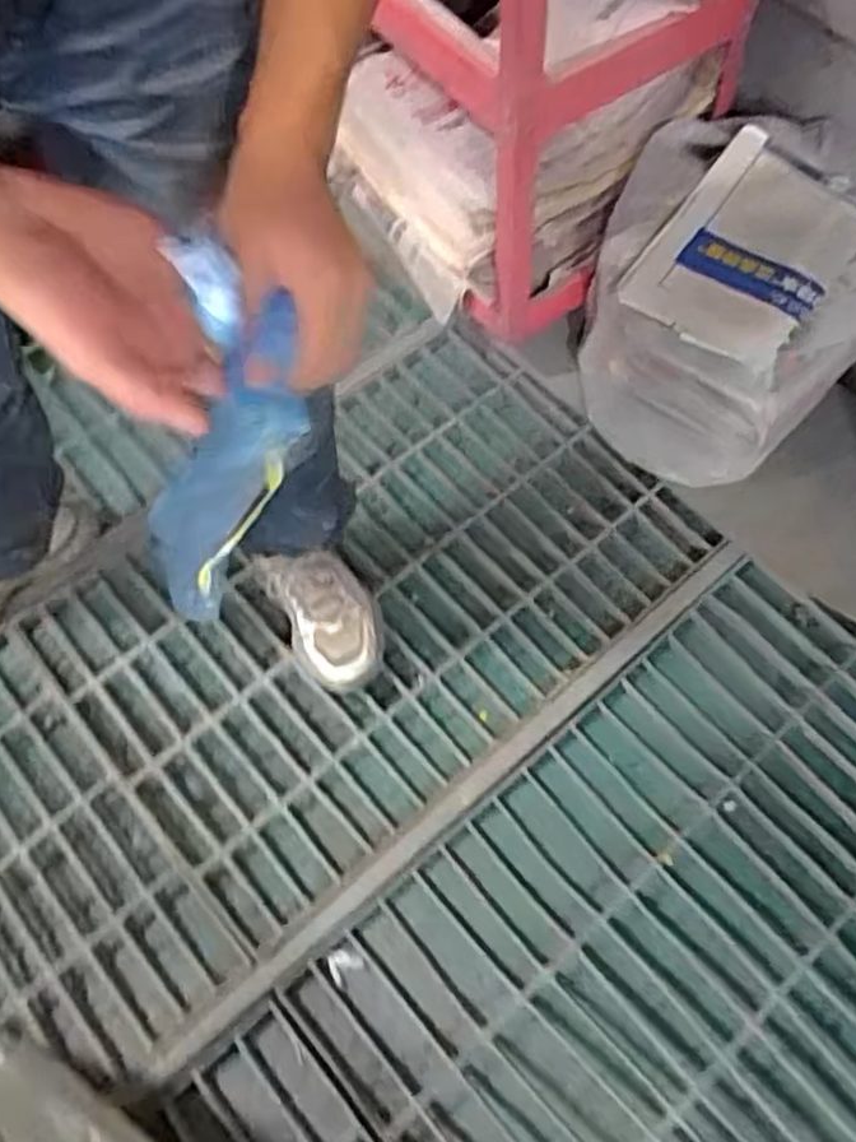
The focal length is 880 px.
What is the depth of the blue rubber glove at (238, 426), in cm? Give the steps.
Endpoints: (212, 236), (188, 621)
True span ≈ 22.6 cm
Apparent span = √((212 - 188)² + (621 - 236)²) = 386 px
Depth = focal length × true span / apparent span = 880 × 22.6 / 386 = 51.5 cm
